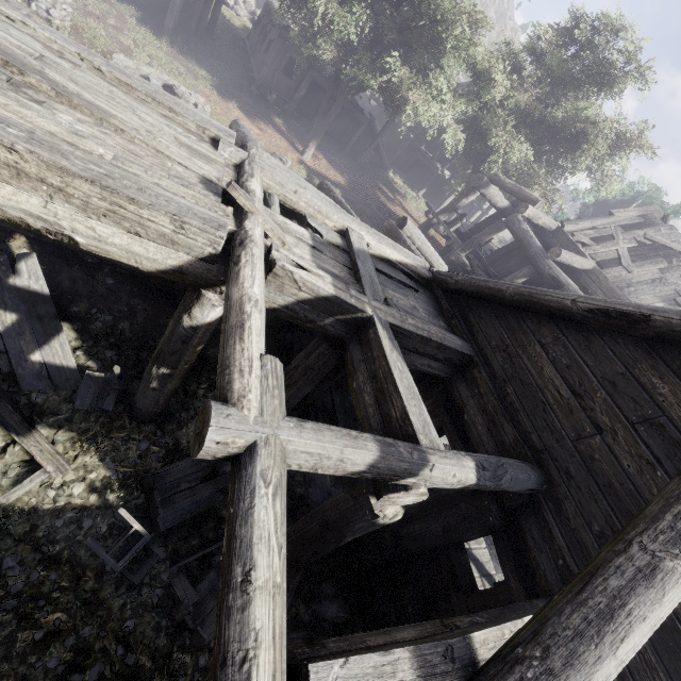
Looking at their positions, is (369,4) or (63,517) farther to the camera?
(369,4)

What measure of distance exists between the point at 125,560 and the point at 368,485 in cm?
379

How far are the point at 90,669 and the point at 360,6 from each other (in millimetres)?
18989

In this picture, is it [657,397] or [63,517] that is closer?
[657,397]

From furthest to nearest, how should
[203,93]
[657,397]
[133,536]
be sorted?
[203,93]
[133,536]
[657,397]

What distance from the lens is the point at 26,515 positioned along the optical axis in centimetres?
483

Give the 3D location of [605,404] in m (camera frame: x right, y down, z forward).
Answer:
(3.55, 0.86, 4.55)

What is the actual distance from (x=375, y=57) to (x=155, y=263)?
54.0 ft

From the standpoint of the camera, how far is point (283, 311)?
4.55 meters

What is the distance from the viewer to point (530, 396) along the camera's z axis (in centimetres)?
534

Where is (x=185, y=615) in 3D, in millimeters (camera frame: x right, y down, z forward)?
(-2318, 4118, 5098)

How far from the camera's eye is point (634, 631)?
2.12 meters

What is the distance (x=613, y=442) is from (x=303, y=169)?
16237mm

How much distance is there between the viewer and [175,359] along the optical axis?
4.96 metres

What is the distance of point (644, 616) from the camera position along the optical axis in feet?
7.07

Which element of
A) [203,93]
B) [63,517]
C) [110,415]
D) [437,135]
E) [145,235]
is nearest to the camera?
[145,235]

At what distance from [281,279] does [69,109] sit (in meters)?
2.73

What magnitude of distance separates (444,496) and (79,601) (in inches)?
226

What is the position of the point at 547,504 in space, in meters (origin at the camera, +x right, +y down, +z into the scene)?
(2.86, 2.27, 4.71)

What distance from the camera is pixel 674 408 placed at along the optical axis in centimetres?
402

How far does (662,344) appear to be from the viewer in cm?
429

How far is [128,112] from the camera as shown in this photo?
413 cm

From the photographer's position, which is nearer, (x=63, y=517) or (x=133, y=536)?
(x=63, y=517)
